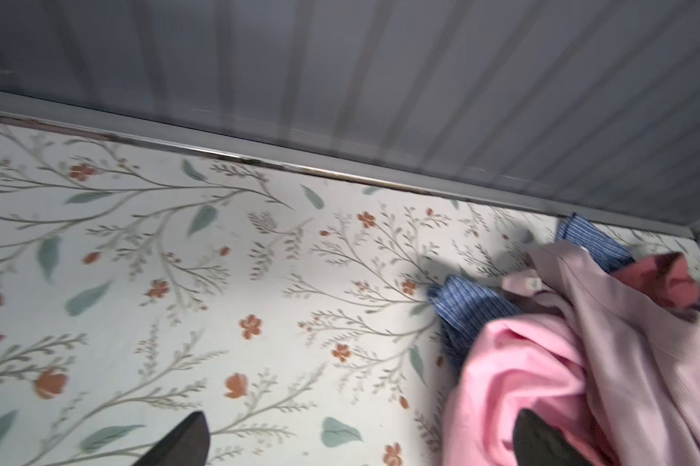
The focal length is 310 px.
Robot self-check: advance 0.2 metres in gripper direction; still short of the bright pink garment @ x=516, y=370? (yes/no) no
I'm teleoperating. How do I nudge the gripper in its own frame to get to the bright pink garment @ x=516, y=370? Using the gripper's own axes, the move from the fingertips to the bright pink garment @ x=516, y=370 is 0.121 metres to the right, 0.095 metres down and 0.110 metres forward.
